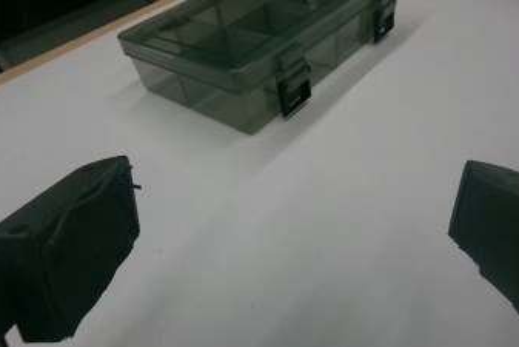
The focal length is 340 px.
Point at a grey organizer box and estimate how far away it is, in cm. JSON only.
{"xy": [222, 60], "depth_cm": 19.5}
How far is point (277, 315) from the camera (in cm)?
13.3
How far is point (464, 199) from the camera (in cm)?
8.6
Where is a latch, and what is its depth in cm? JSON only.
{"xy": [293, 68], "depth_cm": 20.4}
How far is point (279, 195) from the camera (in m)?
0.178
